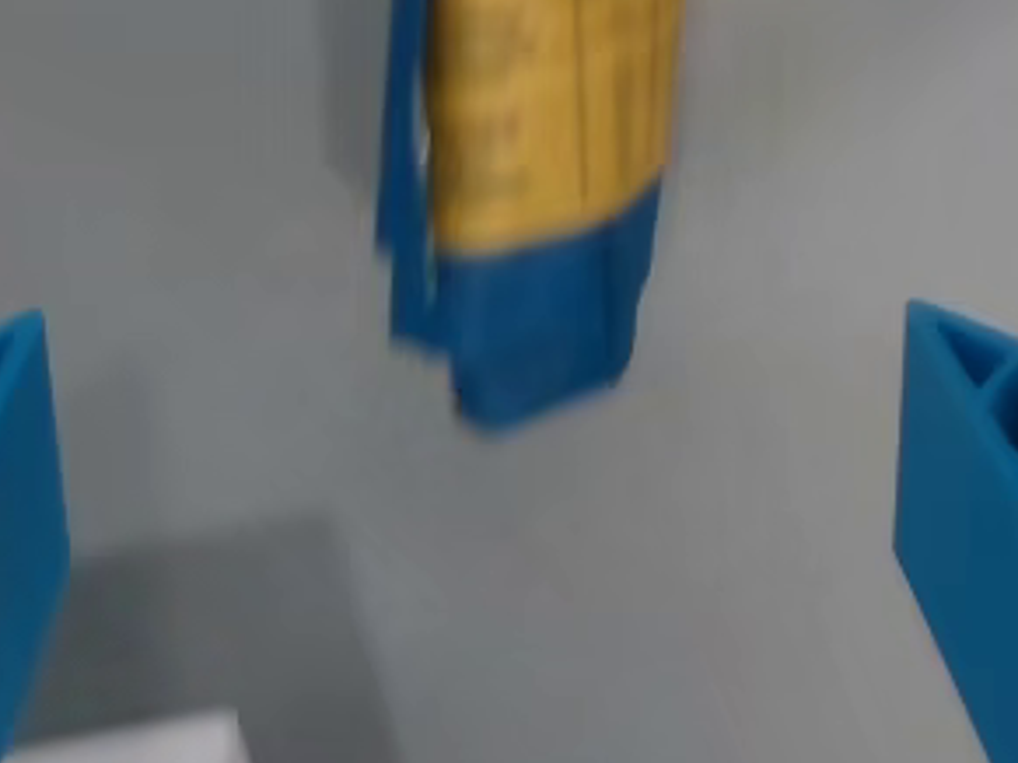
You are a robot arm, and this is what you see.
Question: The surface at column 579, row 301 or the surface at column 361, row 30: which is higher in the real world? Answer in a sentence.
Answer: It's the surface at column 579, row 301.

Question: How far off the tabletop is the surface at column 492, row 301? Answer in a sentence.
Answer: Its height is 3.5 cm.

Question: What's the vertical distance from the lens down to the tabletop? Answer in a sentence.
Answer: It's 25.6 cm up.

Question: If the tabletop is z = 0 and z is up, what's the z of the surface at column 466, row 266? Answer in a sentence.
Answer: It's 3.5 cm up.

